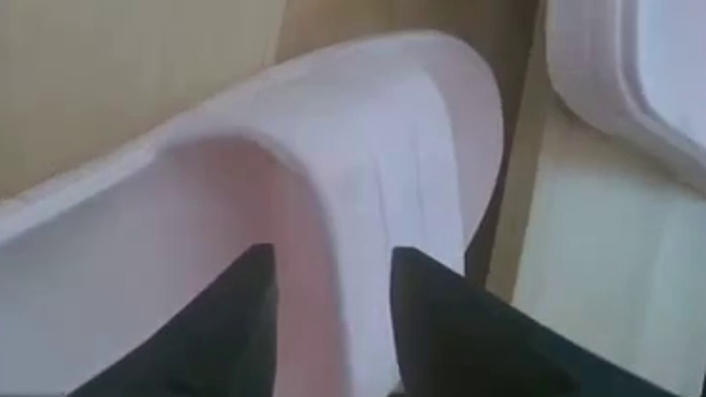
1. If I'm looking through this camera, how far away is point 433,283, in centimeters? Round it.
Around 9cm.
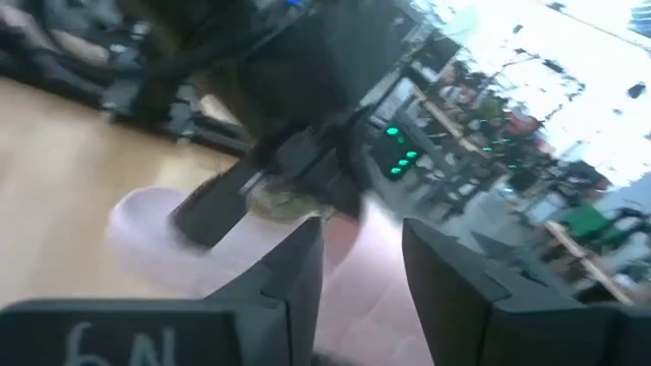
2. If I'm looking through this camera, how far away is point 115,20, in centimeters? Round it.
Around 48cm.
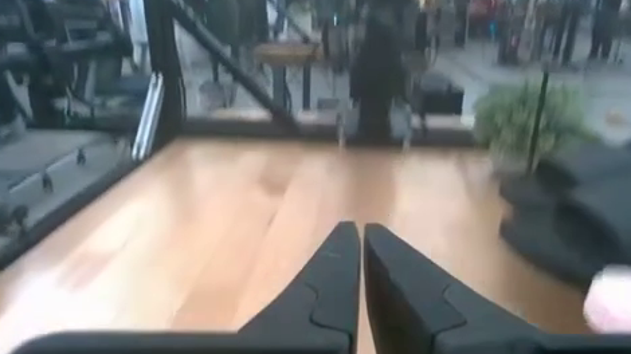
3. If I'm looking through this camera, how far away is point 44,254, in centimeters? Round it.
Around 45cm.
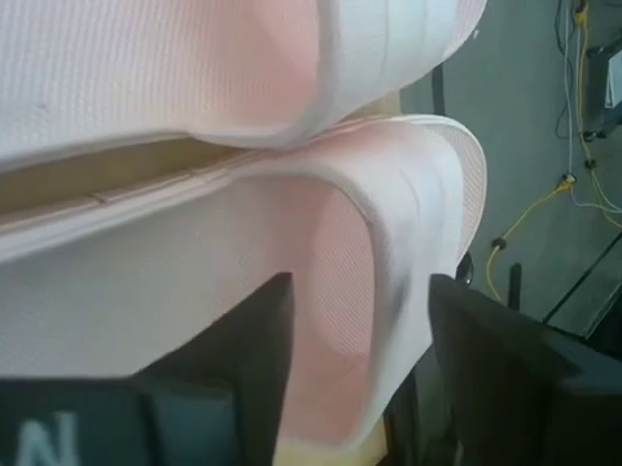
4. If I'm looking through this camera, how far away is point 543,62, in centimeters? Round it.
Around 220cm.
